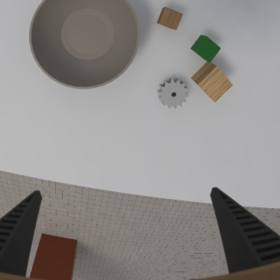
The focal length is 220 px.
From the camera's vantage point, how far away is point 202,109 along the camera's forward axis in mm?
341

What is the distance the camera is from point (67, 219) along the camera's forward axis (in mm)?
1402

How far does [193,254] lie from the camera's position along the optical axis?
1.737 meters

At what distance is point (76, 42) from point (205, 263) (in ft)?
7.202

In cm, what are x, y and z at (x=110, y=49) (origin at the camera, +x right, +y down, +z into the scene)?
(-3.8, -12.3, 28.0)

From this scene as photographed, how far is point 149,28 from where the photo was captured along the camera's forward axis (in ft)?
0.900

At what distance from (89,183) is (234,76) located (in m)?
0.315

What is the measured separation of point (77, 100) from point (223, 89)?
212mm

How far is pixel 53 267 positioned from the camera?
4.161 ft

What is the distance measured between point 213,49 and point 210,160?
0.202 meters

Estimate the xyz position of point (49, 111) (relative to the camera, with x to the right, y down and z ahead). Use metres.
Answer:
(-0.142, -0.046, 0.325)

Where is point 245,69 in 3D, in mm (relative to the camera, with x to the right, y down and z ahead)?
(165, -111, 308)

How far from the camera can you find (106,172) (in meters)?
0.393

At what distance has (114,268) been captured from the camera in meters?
1.806

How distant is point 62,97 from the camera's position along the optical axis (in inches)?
12.44

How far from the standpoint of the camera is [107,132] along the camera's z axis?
35.2 cm
